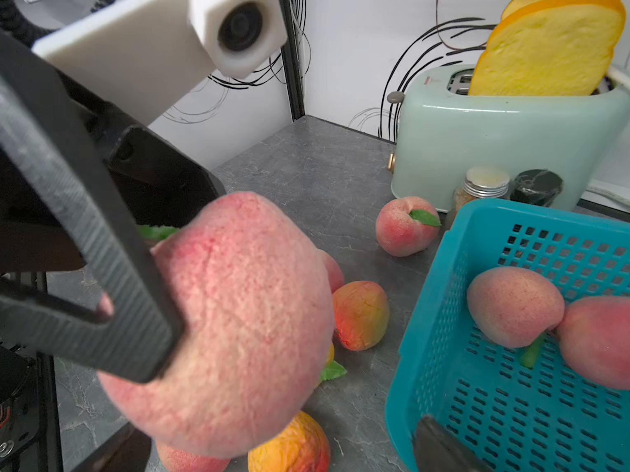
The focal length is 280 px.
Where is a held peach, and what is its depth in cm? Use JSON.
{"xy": [237, 323], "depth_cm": 6.4}
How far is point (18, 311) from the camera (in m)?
0.061
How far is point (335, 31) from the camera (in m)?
0.624
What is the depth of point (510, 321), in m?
0.258
